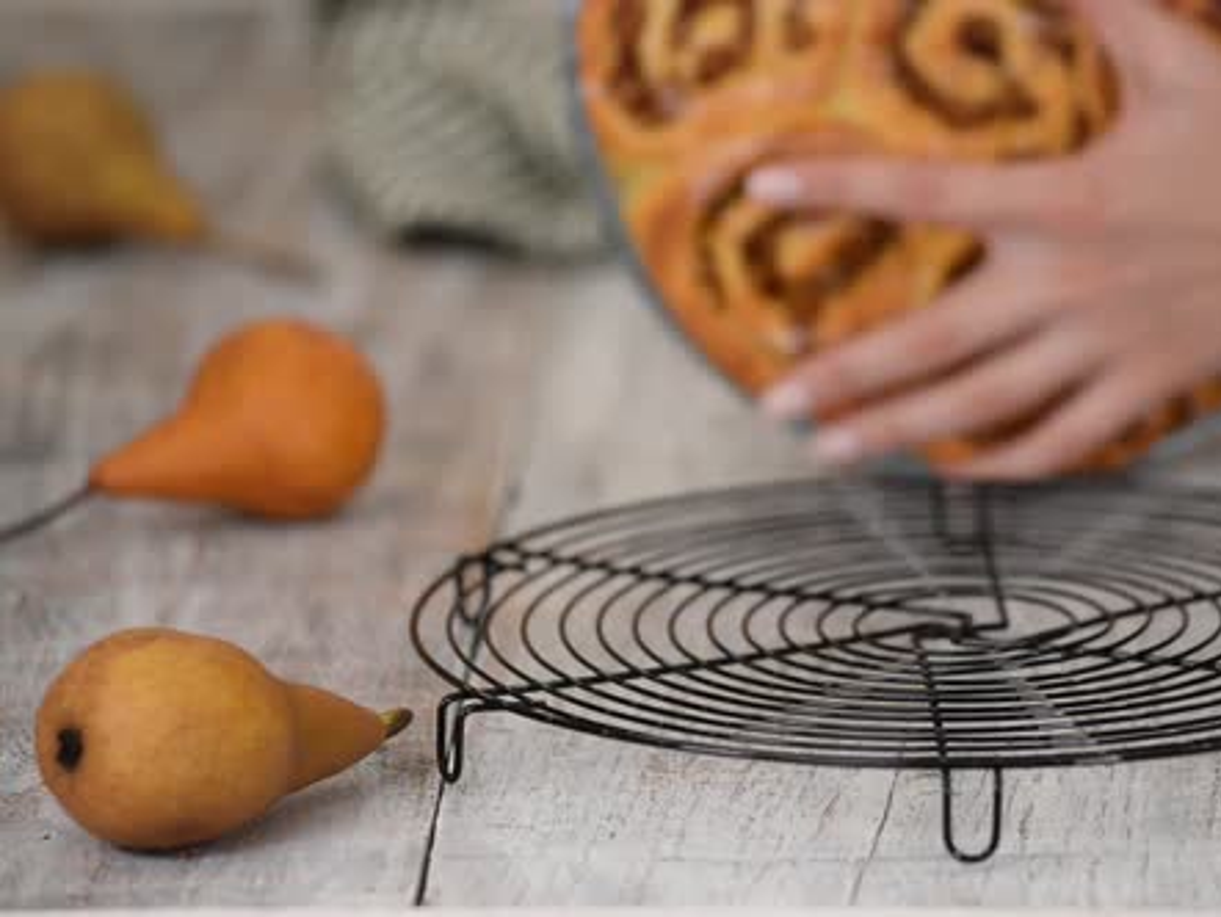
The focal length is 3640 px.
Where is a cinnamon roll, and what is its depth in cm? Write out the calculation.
Location: (783, 255)
Opposite edges: (636, 241), (965, 272)
Span in pixels = √((965 − 636)² + (272 − 241)²) = 330 px
Real span ≈ 9.8 cm
Depth = focal length × real span / span in pixels = 3640 × 9.8 / 330 = 108.1 cm
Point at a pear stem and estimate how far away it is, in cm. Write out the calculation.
Location: (266, 255)
Opposite edges: (211, 236), (321, 274)
Span in pixels = √((321 − 211)² + (274 − 236)²) = 116 px
Real span ≈ 4.4 cm
Depth = focal length × real span / span in pixels = 3640 × 4.4 / 116 = 138.1 cm
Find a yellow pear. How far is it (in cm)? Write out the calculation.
Location: (189, 738)
Opposite edges: (34, 744), (404, 727)
Span in pixels = √((404 − 34)² + (744 − 727)²) = 370 px
Real span ≈ 9.0 cm
Depth = focal length × real span / span in pixels = 3640 × 9.0 / 370 = 88.5 cm
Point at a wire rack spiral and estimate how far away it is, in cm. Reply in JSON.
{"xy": [968, 622], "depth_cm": 100.0}
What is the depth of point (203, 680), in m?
0.881
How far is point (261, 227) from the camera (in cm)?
139.7
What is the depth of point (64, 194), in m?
1.326
